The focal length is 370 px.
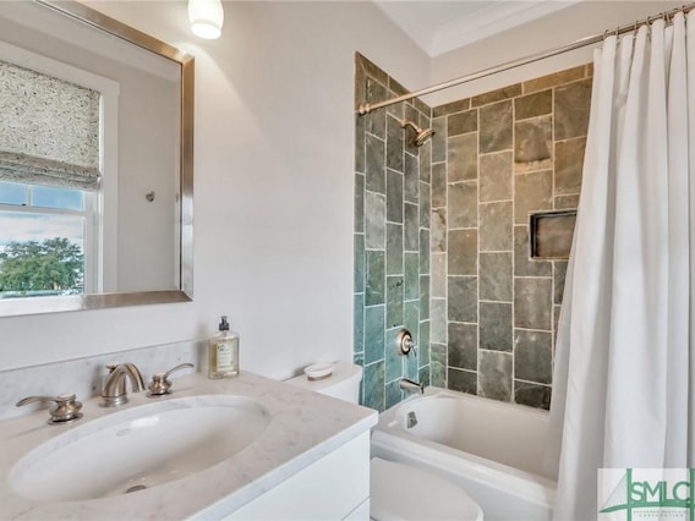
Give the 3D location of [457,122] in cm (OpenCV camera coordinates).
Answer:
(68, -86, 236)

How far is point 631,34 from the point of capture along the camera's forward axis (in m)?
1.40

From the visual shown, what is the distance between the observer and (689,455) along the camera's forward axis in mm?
1224

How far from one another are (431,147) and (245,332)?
1761 millimetres

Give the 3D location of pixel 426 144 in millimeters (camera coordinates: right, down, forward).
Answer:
(500, -740, 2406)

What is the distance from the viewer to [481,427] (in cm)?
212

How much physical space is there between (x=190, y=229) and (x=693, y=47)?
5.63 feet

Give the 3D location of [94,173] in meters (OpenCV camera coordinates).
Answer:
(-0.64, -0.22, 0.91)

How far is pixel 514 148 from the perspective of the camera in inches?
85.2

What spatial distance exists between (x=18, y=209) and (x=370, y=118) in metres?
1.51

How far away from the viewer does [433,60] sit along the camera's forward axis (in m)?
2.48

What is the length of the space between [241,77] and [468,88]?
1600mm

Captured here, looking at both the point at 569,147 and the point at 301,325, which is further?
the point at 569,147

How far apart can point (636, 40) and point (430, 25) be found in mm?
1203

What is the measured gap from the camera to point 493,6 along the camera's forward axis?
2.12 metres

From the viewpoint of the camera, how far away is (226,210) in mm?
1203

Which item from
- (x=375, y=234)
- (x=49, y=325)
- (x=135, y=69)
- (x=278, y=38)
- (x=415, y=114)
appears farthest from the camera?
(x=415, y=114)

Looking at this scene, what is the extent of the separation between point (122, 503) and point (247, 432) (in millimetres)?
367

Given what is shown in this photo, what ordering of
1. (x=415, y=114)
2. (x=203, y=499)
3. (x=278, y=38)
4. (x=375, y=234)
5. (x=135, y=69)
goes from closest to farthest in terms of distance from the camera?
(x=203, y=499)
(x=135, y=69)
(x=278, y=38)
(x=375, y=234)
(x=415, y=114)

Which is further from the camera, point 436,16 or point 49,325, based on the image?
point 436,16

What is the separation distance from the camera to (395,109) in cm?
209

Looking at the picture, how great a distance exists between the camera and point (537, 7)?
2.10 metres

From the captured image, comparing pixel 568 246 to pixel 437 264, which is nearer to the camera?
pixel 568 246
